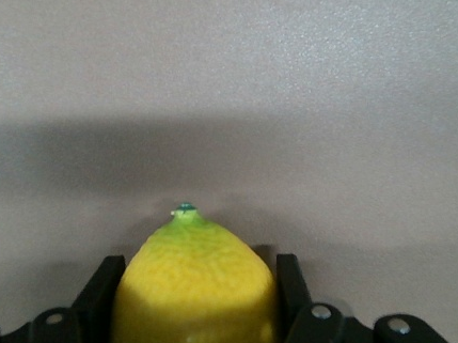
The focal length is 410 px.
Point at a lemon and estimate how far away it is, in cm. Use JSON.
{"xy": [195, 301], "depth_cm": 12.1}
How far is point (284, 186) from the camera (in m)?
0.16
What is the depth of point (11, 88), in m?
0.16
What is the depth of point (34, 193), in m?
0.17
